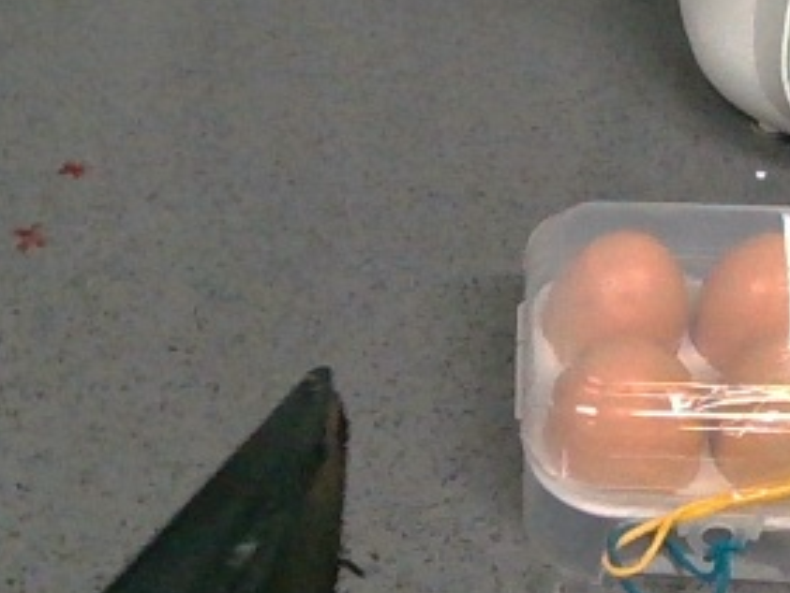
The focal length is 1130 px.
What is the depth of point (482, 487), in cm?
32.8
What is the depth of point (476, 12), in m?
0.62
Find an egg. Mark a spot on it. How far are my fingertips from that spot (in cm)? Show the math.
Where the fingertips would meet: at (583, 410), depth: about 10.2 cm
Egg: at (619, 422), depth: about 27.7 cm
Forward = object depth - fingertip depth = 27.7 - 10.2 = 17.5 cm
Right of the fingertips: about 2.4 cm
Down from the fingertips: about 4.0 cm
Total distance = sqrt(forward^2 + right^2 + down^2) = sqrt(17.5^2 + 2.4^2 + 4.0^2) = 18.1 cm
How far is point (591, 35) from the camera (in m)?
0.60
